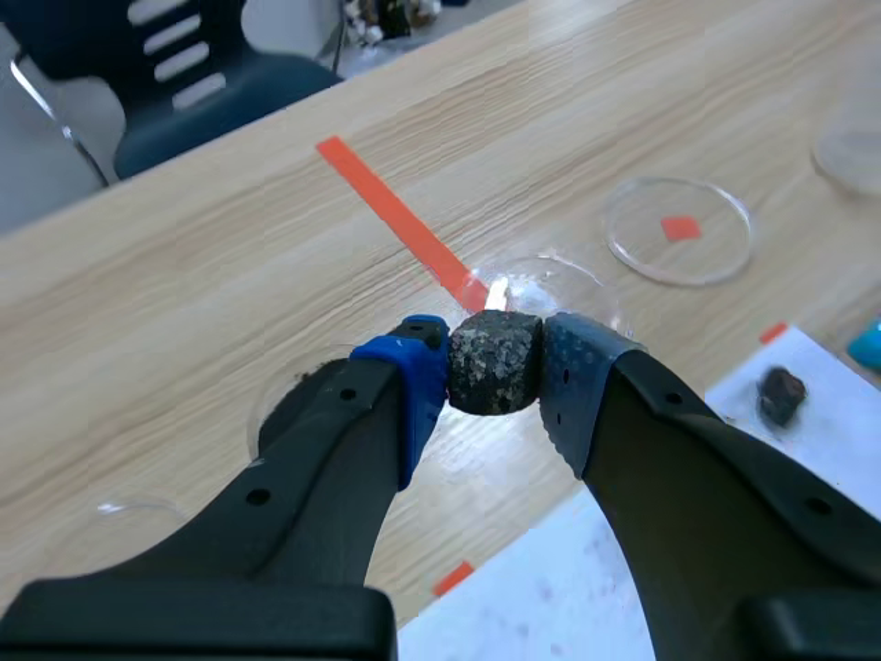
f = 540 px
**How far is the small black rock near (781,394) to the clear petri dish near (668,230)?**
~13.3 centimeters

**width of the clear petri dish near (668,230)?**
~9.2 centimeters

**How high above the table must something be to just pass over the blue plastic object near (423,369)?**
~16.4 centimeters

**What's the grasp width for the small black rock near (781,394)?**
~2.0 centimeters

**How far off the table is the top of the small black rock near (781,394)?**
~2.3 centimeters

